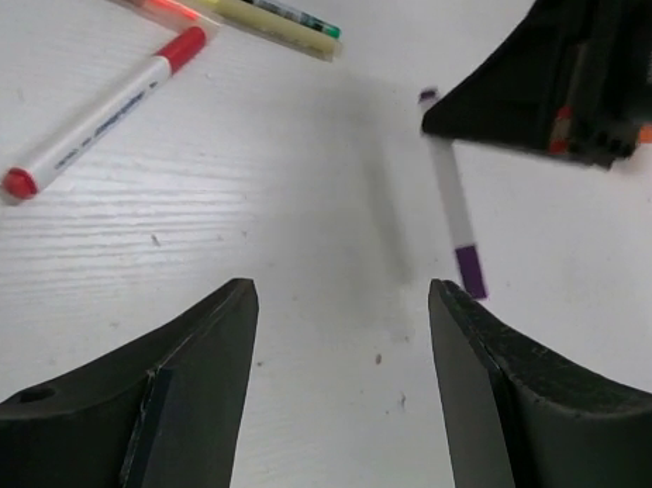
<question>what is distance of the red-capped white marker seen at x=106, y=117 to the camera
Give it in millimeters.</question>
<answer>The camera is 243 millimeters from the red-capped white marker seen at x=106, y=117.</answer>
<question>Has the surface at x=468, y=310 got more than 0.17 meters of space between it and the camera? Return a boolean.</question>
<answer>False</answer>
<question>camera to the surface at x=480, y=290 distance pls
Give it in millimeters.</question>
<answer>293 millimeters, roughly.</answer>
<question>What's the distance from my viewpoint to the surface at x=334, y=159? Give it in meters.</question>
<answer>That's 0.317 meters.</answer>
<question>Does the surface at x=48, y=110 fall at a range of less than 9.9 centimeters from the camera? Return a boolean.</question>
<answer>False</answer>
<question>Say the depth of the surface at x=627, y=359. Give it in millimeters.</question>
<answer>Looks like 433 millimeters.</answer>
